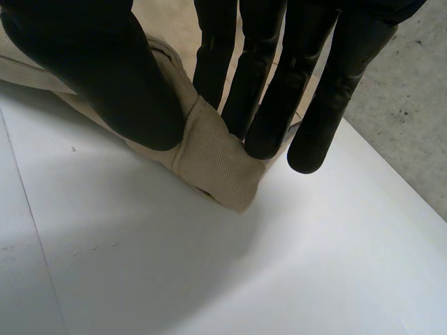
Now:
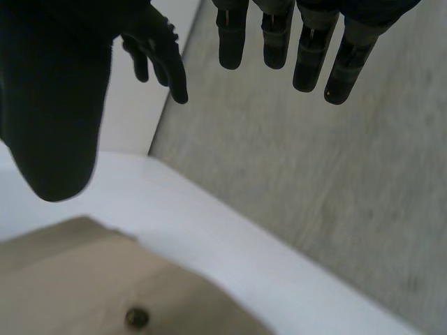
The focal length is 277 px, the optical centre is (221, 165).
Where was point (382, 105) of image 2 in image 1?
out of view
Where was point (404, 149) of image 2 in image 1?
out of view
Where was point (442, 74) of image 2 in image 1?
out of view
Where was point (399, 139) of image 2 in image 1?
out of view
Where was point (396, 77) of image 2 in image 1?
out of view
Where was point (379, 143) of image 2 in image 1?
out of view
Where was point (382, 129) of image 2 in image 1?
out of view
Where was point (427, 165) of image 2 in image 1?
out of view
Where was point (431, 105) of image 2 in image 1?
out of view
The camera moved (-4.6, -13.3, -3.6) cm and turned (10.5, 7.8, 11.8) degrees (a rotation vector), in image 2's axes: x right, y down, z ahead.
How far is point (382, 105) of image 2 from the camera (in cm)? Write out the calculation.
Match in image 1: out of view, so can't triangulate
Depth by eye ~ 53.0 cm
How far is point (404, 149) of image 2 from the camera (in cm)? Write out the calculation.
Match in image 1: out of view, so can't triangulate
Depth by eye ~ 51.4 cm
